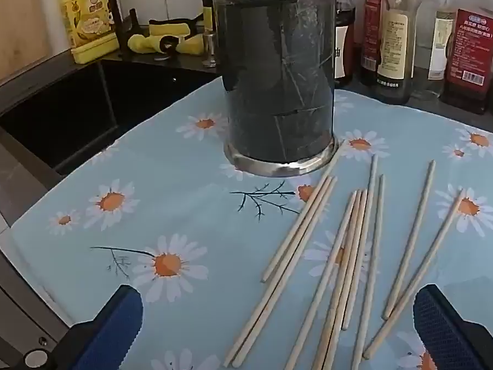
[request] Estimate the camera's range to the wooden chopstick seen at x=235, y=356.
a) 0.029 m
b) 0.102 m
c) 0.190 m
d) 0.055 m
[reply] c
